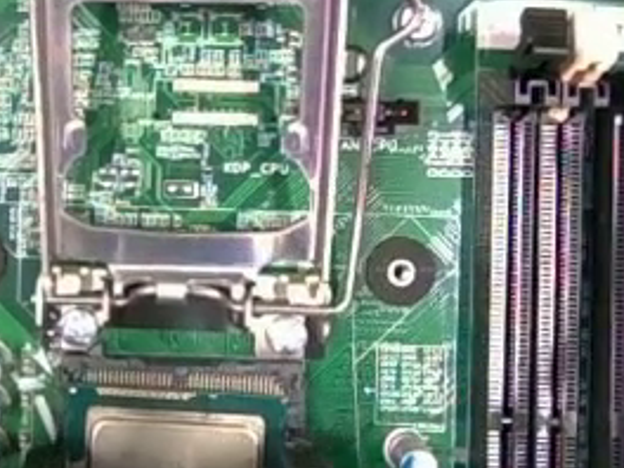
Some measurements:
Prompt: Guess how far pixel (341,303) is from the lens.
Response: 0.167 m.

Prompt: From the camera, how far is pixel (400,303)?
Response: 0.171 m.

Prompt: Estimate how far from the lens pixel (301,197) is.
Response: 0.168 m.

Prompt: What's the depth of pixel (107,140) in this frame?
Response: 0.161 m.

